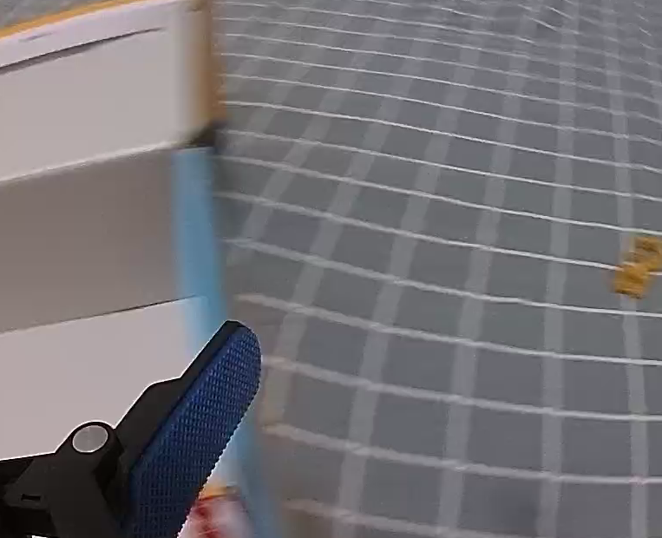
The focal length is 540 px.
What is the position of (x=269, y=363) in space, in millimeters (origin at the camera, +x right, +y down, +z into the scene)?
(-37, 54, 303)

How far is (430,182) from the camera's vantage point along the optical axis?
0.379 meters

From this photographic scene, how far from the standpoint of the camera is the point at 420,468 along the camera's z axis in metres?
0.261

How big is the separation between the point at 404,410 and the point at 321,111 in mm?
265

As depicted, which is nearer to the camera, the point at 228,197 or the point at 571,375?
the point at 571,375

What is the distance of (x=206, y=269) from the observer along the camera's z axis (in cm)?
20.0

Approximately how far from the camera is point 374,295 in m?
0.324

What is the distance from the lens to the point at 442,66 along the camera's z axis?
1.555ft

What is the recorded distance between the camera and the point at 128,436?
0.082 metres

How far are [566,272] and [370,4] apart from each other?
0.401 metres

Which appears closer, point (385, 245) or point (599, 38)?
point (385, 245)

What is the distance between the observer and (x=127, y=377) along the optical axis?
11.80 inches

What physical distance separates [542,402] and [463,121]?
0.250 m

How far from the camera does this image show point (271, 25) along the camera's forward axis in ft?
1.762

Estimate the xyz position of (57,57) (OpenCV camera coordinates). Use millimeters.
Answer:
(-258, -170, 410)

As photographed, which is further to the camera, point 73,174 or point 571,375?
point 571,375

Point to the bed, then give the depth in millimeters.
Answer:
[477,99], 440 millimeters

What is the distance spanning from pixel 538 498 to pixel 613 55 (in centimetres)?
47.3
